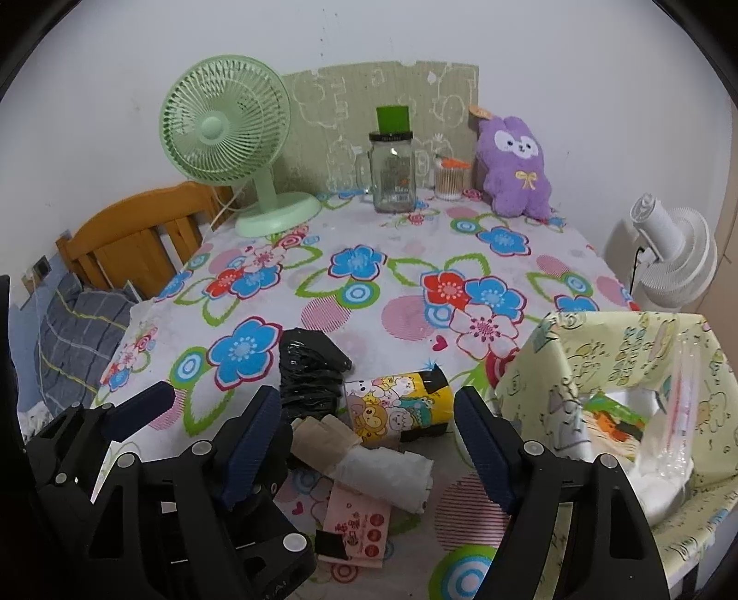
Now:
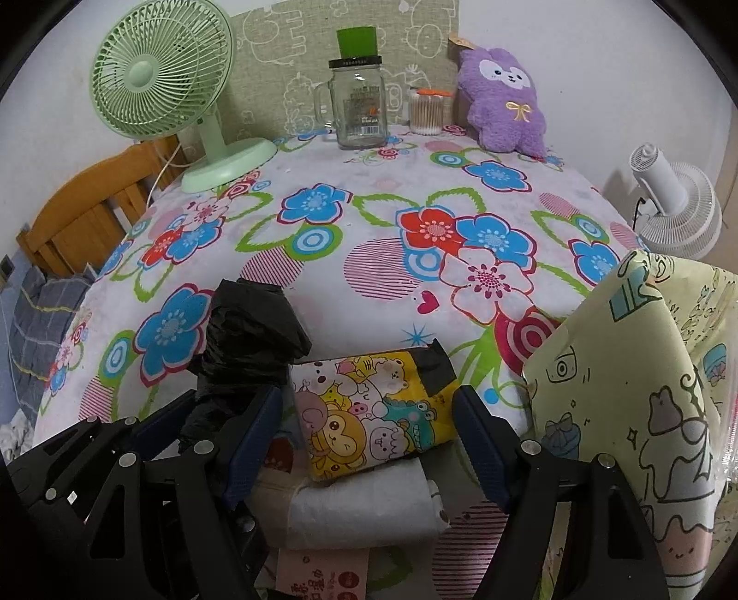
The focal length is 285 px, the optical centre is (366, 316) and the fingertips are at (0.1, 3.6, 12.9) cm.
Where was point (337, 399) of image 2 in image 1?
[372, 399]
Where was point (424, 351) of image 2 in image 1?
[430, 373]
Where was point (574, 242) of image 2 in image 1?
[560, 297]
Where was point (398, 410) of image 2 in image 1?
[408, 402]
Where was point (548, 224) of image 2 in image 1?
[539, 283]
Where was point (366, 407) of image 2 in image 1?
[389, 402]
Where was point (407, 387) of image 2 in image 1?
[415, 391]
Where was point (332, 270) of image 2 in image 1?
[372, 317]
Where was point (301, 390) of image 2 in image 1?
[350, 395]
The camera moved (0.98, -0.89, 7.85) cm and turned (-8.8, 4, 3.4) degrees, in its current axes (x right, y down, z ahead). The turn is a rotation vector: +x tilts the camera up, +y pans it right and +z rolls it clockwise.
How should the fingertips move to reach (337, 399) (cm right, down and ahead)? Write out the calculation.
In image 1: (372, 399)
Lens distortion: small
With the camera's turn undone = (372, 399) rotated by (8.8, -4, -3.4) degrees = (356, 353)
Parallax in y = 353 - 399 = -46 px
Pixels from centre = 353 - 316 = 37 px
Depth = (focal length * move down - pixels from centre * move ahead) / parallax = (285 * (-0.89) - 37 * 7.85) / (-46) = (-253.65 - 290.45) / (-46) = -544.1 / (-46) = 11.8 cm
Right of the camera ~ -1.2 cm
Down from the camera ~ 3.6 cm
Offset = (right, down, depth) - fingertips = (-1.2, 3.6, 11.8) - (0.1, 3.6, 12.9) = (-1.3, 0.0, -1.1) cm
Would the fingertips close on that exact spot? yes
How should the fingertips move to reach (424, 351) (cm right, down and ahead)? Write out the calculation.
In image 1: (430, 373)
Lens distortion: small
With the camera's turn undone = (430, 373) rotated by (8.8, -4, -3.4) degrees = (410, 325)
Parallax in y = 325 - 351 = -26 px
Pixels from centre = 325 - 316 = 9 px
Depth = (focal length * move down - pixels from centre * move ahead) / parallax = (285 * (-0.89) - 9 * 7.85) / (-26) = (-253.65 - 70.65) / (-26) = -324.3 / (-26) = 12.5 cm
Right of the camera = (x - centre x) * depth / focal length = (424 - 366) * 12.5 / 285 = 2.5 cm
Down from the camera = (y - centre y) * depth / focal length = (351 - 316) * 12.5 / 285 = 1.5 cm
Offset = (right, down, depth) - fingertips = (2.5, 1.5, 12.5) - (0.1, 3.6, 12.9) = (2.4, -2.1, -0.4) cm
Would the fingertips close on that exact spot? no
